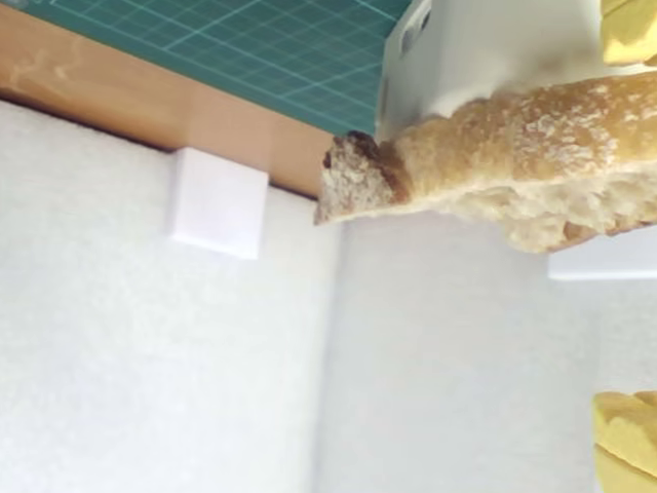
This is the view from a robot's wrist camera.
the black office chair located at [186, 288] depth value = Not in the image.
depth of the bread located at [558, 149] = 21.1 cm.
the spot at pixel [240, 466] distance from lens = 55.0 cm.
